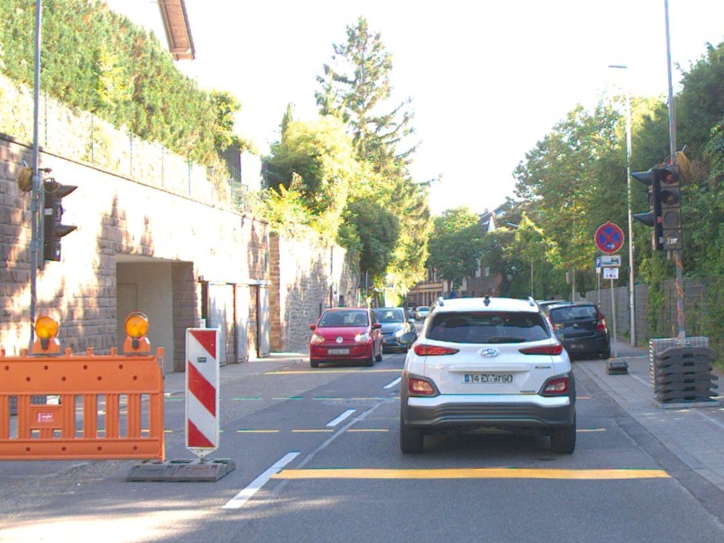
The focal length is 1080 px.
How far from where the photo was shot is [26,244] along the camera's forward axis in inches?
671

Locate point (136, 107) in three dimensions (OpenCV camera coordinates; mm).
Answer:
(-5099, -3552, 25169)

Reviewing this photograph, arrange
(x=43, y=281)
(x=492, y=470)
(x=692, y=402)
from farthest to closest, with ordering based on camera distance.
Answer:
1. (x=43, y=281)
2. (x=692, y=402)
3. (x=492, y=470)

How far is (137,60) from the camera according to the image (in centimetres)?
2489

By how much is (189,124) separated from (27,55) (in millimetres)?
9106

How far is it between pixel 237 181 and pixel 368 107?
141 ft

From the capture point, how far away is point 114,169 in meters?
22.2

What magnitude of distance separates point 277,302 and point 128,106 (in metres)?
11.7

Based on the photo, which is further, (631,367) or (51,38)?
(631,367)

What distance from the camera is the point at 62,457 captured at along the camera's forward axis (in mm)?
10022

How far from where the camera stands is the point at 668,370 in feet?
47.6

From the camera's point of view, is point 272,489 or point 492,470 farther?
point 492,470

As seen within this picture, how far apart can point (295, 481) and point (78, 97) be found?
47.2ft

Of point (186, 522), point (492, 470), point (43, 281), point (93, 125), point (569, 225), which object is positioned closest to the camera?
point (186, 522)

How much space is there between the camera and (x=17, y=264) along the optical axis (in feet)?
55.0

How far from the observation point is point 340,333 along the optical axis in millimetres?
27358

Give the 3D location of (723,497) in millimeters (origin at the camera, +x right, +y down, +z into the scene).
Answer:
(2811, 1675, 8146)

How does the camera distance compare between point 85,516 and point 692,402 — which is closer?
point 85,516

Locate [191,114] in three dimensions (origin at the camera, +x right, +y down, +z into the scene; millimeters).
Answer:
(-4446, -3938, 28982)

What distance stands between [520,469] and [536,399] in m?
0.73

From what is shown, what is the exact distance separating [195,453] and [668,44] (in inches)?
334

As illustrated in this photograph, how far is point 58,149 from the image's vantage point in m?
20.5

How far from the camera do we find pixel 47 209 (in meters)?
16.0
